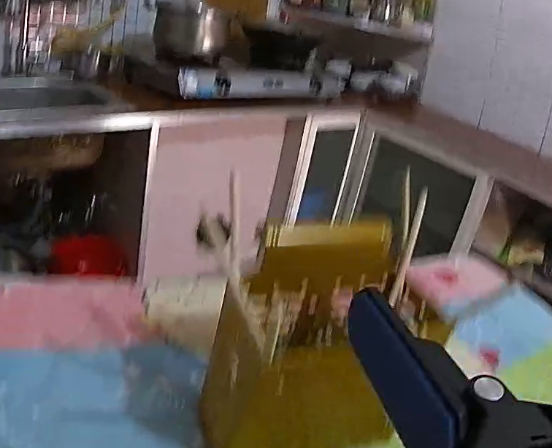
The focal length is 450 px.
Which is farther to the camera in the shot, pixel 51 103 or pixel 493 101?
pixel 493 101

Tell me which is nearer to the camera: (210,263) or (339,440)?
(339,440)

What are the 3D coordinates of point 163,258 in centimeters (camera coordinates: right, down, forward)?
(-34.1, 10.9, 135.8)

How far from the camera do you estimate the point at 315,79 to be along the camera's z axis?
4.967 feet

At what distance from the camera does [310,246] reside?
30.3 centimetres

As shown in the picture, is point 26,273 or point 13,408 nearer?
point 13,408

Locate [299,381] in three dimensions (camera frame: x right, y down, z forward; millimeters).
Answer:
(17, 91, 253)

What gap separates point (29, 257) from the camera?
115.9 centimetres

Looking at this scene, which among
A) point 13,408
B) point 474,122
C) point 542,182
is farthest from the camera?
point 474,122

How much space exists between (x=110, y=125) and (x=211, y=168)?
410 millimetres

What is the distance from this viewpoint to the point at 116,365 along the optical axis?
34.7 cm

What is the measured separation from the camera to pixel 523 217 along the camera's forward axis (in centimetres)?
158.1

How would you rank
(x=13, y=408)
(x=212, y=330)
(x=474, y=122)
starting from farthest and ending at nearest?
1. (x=474, y=122)
2. (x=212, y=330)
3. (x=13, y=408)

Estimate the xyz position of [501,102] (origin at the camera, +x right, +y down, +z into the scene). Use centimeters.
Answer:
(103.0, -48.5, 178.1)

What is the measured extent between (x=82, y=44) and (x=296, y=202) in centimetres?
92.3

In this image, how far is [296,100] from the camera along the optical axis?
147.1cm

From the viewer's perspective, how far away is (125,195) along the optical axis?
1.22 m

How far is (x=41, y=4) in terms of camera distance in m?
1.13

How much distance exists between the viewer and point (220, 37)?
128.5 cm

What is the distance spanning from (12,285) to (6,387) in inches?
5.10

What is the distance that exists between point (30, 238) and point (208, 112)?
68.2 centimetres

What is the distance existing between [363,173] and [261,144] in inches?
19.16

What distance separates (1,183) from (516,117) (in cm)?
204.6
